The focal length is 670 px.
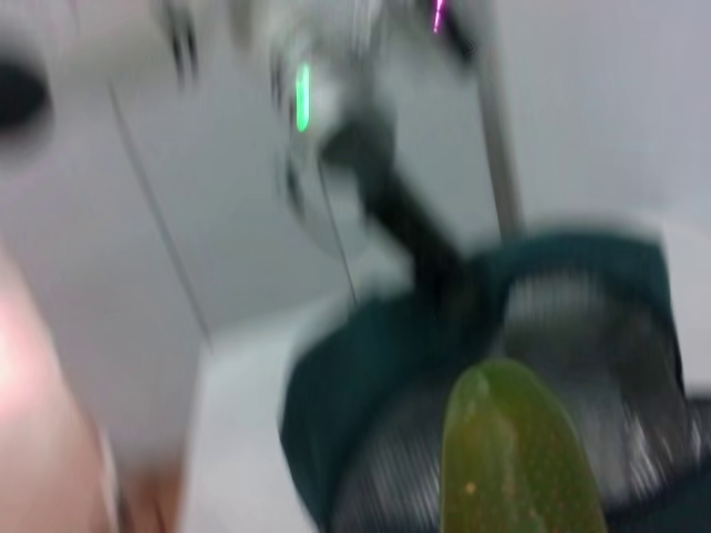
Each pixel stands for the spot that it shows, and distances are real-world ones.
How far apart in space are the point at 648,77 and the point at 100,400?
1180 millimetres

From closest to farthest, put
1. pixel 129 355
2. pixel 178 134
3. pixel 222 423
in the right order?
pixel 222 423
pixel 178 134
pixel 129 355

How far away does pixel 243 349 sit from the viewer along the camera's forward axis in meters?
0.727

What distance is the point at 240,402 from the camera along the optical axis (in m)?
0.645

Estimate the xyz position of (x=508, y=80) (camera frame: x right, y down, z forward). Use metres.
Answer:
(0.191, -0.248, 0.888)

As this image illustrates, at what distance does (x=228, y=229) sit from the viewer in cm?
117.9

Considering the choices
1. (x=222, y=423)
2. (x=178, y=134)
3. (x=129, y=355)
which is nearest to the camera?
(x=222, y=423)

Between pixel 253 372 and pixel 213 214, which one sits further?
pixel 213 214

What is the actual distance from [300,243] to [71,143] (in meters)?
0.411

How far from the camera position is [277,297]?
1236 millimetres

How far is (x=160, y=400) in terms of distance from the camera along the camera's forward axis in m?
1.378

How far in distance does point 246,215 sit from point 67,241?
337 mm

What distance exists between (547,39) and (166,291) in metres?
0.806

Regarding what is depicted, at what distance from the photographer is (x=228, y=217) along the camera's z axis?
1167 millimetres

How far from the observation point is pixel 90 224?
1199 mm

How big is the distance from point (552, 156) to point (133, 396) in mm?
971

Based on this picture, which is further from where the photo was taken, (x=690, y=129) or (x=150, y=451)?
(x=150, y=451)

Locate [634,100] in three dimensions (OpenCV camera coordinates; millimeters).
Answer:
(280, -174, 699)

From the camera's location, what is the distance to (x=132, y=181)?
1151 millimetres

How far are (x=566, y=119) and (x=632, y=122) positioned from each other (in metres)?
0.106

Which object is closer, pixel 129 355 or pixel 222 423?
pixel 222 423

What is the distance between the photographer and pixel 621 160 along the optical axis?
2.419 feet

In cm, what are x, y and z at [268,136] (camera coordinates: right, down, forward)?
(-15.2, -21.5, 108.3)
